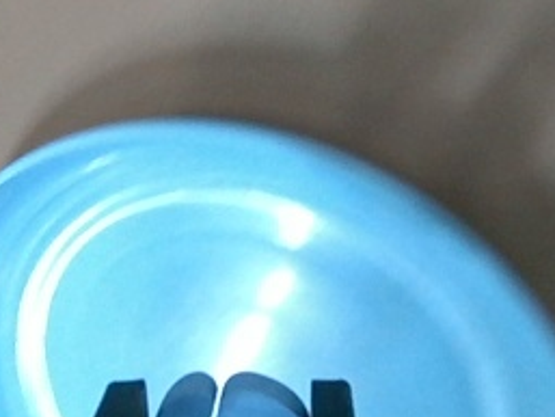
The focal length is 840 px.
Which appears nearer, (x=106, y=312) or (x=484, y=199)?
(x=484, y=199)

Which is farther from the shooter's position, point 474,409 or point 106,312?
point 106,312

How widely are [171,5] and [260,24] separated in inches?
0.94

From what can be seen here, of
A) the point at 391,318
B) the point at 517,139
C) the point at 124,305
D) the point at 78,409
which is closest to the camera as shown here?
the point at 517,139

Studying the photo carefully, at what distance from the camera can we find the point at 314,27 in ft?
0.656

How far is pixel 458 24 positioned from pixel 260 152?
56mm

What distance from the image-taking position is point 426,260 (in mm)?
207

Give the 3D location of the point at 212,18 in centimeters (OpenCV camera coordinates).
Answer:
(-1.6, -4.8, 20.7)

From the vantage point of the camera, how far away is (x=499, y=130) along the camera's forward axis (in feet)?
0.649

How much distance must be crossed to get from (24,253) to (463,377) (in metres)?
0.127

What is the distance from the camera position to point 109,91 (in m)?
0.225

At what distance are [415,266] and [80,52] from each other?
0.342ft

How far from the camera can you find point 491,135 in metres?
0.199

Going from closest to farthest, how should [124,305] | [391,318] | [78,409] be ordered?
[391,318], [124,305], [78,409]

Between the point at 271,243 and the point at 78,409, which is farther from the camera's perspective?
the point at 78,409

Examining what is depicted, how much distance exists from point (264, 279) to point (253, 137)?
47mm

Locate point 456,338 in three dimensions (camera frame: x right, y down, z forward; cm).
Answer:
(4.6, 3.2, 21.7)

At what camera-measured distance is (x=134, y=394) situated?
15.7cm

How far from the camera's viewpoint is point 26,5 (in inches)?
8.70

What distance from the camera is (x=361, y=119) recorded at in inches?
8.14

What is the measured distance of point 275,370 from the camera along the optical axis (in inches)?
9.41

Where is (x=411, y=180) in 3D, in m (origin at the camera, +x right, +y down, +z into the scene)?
(0.033, -0.007, 0.210)

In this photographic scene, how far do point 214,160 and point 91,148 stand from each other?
31 mm
